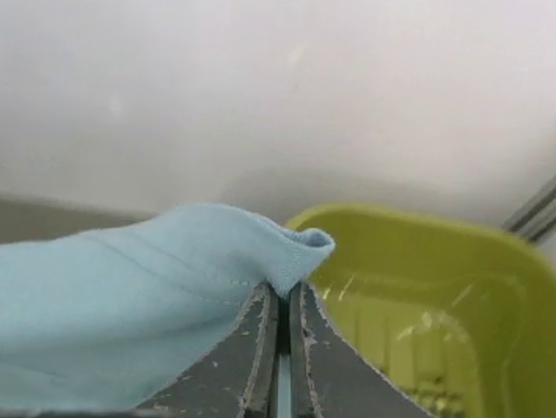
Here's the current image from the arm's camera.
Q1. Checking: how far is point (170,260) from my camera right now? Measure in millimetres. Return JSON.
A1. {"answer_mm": 176}

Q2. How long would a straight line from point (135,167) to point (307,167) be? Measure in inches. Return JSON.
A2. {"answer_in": 6.4}

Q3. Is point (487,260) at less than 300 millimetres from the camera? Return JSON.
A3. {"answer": false}

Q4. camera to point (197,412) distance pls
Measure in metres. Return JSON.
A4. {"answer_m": 0.075}

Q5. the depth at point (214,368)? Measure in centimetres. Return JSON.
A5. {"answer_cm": 9.2}

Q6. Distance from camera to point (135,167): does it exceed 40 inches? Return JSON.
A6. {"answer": false}

